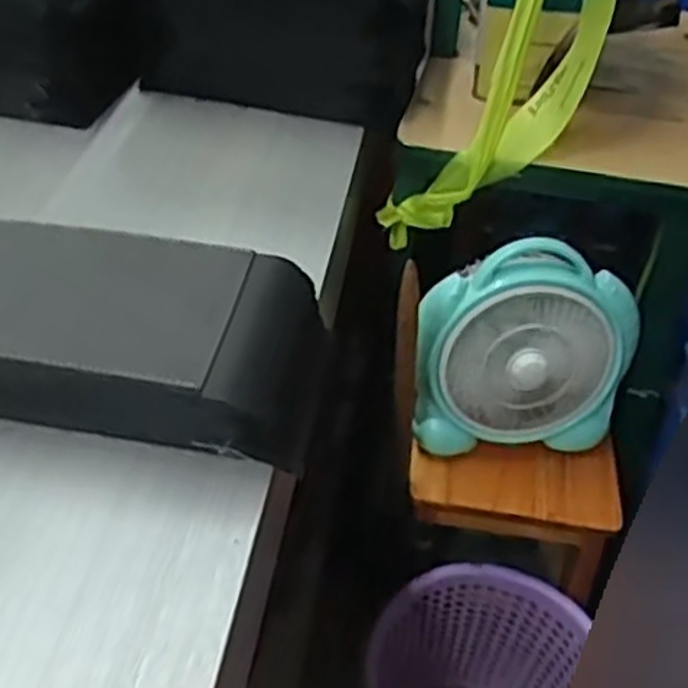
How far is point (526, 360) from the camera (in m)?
0.930
